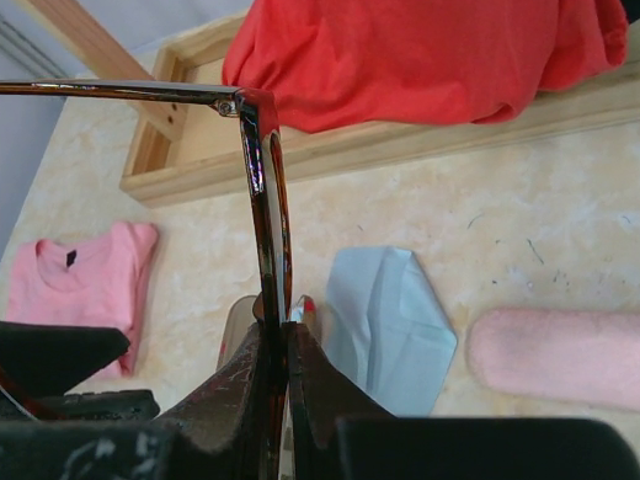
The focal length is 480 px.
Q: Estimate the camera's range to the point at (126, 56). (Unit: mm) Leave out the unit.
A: 552
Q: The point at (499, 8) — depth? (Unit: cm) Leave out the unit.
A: 28.5
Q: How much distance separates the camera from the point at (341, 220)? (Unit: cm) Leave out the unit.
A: 47.4
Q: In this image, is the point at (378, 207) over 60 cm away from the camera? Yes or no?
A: No.
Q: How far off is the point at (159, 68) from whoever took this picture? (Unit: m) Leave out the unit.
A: 0.640
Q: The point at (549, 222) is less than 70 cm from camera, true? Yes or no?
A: Yes.
